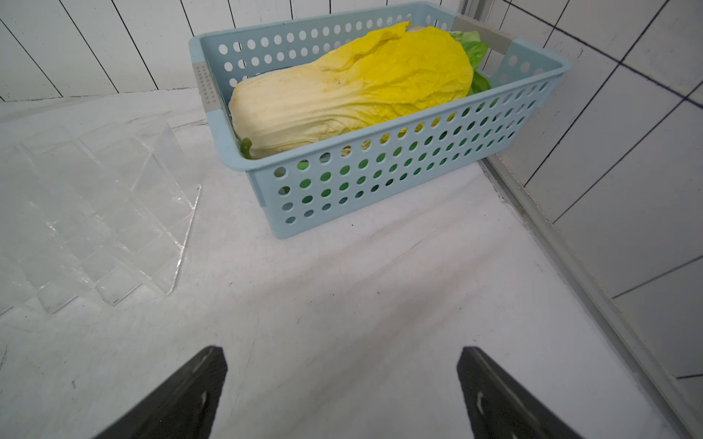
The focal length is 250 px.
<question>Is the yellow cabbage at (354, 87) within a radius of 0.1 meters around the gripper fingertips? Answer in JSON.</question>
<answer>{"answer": false}</answer>
